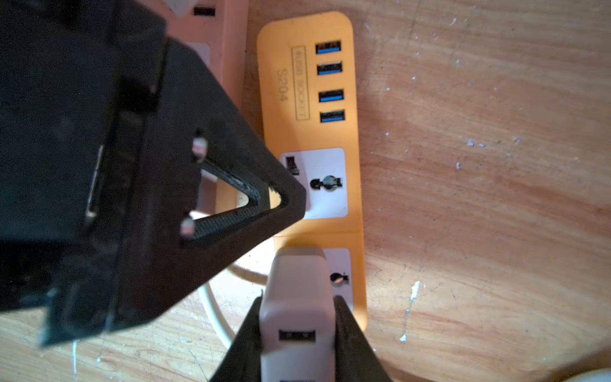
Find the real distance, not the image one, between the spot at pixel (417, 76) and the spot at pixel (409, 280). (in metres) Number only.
0.123
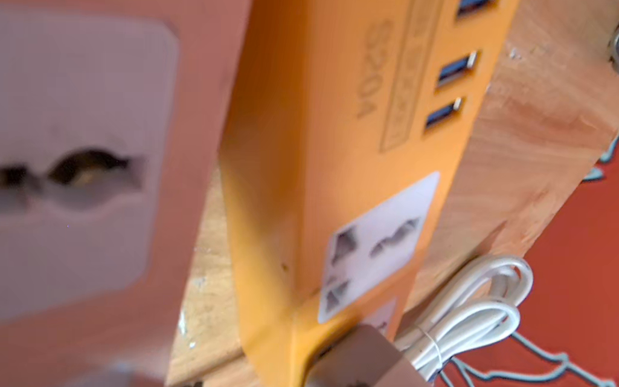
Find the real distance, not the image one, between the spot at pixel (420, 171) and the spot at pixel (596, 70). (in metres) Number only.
0.208
